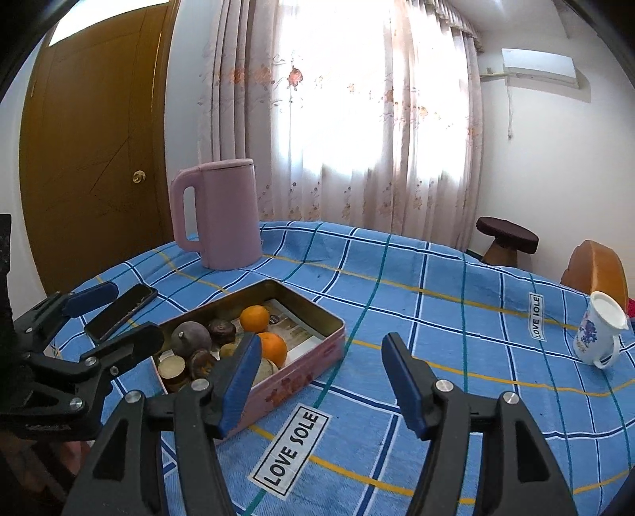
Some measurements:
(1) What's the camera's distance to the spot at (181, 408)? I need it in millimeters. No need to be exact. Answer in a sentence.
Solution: The image puts the spot at (181, 408) at a depth of 60 mm.
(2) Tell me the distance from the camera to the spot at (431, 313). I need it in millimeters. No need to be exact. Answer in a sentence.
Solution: The spot at (431, 313) appears at a camera distance of 343 mm.
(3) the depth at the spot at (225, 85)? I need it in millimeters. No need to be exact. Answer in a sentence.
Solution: The distance between the lens and the spot at (225, 85) is 728 mm.
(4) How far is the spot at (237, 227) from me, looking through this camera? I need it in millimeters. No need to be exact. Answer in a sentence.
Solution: The spot at (237, 227) has a depth from the camera of 448 mm.
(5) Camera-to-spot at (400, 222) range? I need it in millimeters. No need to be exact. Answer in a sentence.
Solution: The camera is separated from the spot at (400, 222) by 1556 mm.
